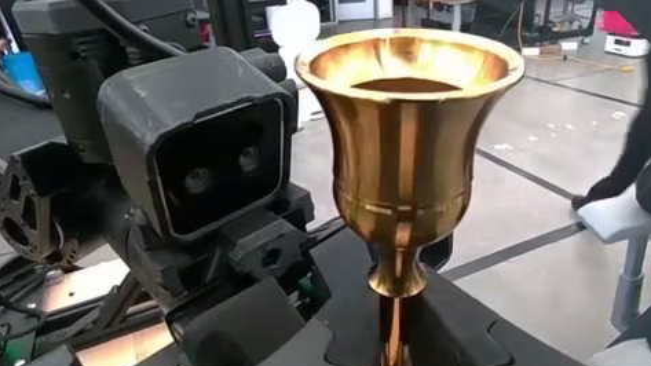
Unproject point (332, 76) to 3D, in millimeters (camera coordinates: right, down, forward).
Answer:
(1, -20, 85)

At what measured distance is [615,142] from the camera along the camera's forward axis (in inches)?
115.44

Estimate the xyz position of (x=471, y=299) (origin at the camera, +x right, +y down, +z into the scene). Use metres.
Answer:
(0.027, 0.021, 0.079)

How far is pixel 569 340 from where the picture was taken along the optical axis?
147.0 cm

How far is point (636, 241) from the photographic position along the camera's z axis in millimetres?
809

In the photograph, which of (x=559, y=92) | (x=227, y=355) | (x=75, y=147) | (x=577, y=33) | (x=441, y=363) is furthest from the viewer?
(x=577, y=33)

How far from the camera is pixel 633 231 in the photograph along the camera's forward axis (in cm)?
73.6

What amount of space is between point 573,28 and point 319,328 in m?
6.060

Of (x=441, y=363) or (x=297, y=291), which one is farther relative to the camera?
(x=297, y=291)

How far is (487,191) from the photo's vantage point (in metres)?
2.474

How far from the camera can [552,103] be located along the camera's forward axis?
372.7 centimetres

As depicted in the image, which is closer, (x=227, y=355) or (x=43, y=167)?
(x=227, y=355)

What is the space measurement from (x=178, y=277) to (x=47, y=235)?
108 mm

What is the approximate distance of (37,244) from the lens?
0.217 m

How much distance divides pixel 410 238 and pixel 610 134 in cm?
361.9

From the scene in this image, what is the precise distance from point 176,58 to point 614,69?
5.542m

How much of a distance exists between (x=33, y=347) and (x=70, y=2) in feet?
1.670

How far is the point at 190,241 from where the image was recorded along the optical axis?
0.490 ft

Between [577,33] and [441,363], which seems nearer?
[441,363]

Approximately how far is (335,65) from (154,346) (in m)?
0.542

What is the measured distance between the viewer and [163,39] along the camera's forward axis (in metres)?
0.188

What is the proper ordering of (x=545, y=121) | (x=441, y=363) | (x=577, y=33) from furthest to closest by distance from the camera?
(x=577, y=33), (x=545, y=121), (x=441, y=363)

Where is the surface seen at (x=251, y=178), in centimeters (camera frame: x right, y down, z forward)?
(-2.5, -0.1, 15.7)
